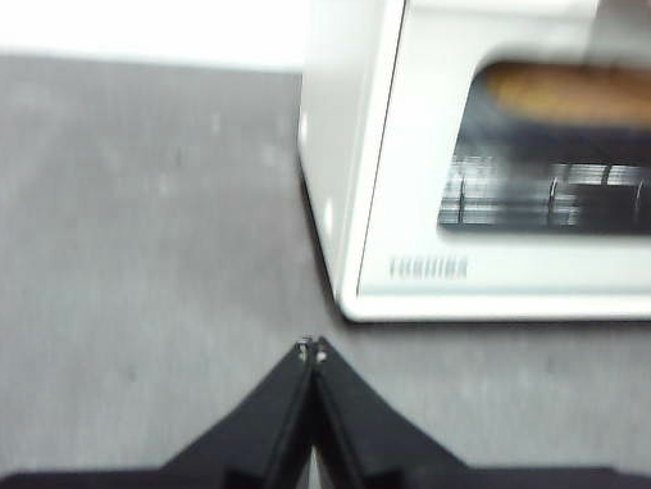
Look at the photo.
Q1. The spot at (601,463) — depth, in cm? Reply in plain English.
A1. Relative to the camera, the spot at (601,463) sits at a depth of 27 centimeters.

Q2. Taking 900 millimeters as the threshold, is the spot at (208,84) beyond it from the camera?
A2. no

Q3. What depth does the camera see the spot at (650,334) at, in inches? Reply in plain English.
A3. From the lens, the spot at (650,334) is about 14 inches away.

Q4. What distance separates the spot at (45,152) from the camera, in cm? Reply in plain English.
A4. From where the picture was taken, the spot at (45,152) is about 47 centimeters away.

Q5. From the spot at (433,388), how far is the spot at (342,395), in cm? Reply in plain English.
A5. The vector from the spot at (433,388) to the spot at (342,395) has a length of 21 centimeters.

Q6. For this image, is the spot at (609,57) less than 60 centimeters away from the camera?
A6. yes

